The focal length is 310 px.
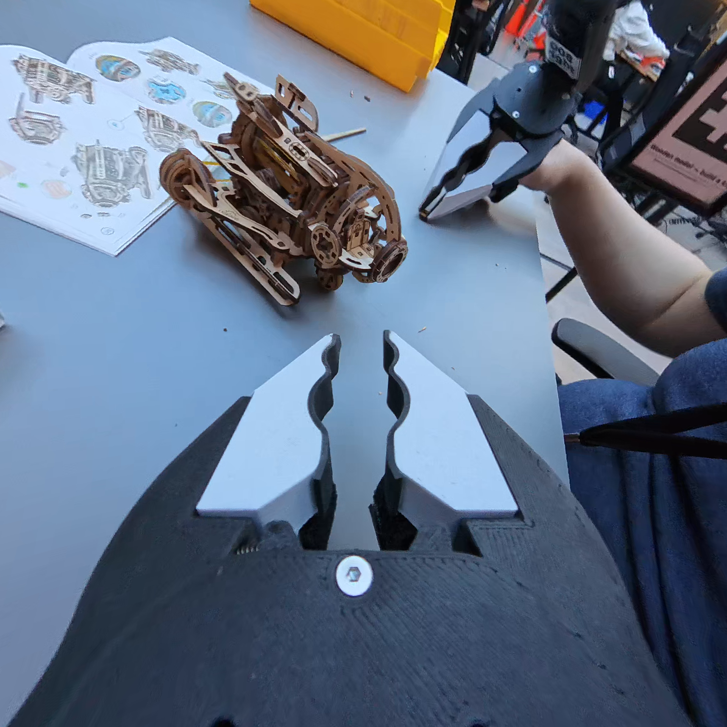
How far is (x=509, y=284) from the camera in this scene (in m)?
0.312

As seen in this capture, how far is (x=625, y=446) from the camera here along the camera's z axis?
8.08 inches

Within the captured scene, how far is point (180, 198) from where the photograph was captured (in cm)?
18.9

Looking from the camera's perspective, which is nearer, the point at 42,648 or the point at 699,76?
the point at 42,648

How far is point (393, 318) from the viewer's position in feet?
0.769

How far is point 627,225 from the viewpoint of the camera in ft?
1.117

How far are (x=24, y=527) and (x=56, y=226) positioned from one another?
0.164m

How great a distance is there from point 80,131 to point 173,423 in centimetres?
21.7

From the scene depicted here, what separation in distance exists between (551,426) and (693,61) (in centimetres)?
267.3

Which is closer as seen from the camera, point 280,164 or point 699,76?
point 280,164

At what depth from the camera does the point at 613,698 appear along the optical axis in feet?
0.127

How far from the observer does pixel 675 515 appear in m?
0.176

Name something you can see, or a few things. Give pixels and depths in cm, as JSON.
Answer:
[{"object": "wooden model", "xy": [291, 204], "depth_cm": 18.0}]

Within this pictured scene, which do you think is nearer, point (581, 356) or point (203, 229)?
point (203, 229)

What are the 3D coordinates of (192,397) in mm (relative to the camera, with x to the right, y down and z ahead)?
(-89, 18, 159)

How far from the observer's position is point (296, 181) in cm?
18.0

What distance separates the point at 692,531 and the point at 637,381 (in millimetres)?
376

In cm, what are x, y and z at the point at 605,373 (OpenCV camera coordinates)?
(35.3, 1.4, 44.5)
